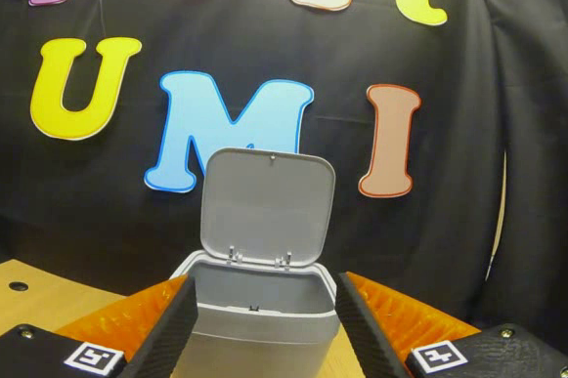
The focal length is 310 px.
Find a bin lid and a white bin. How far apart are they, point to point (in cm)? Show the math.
Bin lid: at (265, 187), depth: about 43.7 cm
White bin: at (265, 328), depth: about 24.5 cm
Gap across the image: about 12.9 cm
Depth gap = 43.7 - 24.5 = 19.2 cm
Total distance = sqrt(gap across the image^2 + depth gap^2) = sqrt(12.9^2 + 19.2^2) = 23.1 cm
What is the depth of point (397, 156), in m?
0.683
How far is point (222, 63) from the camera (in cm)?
67.0
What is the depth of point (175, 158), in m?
0.625
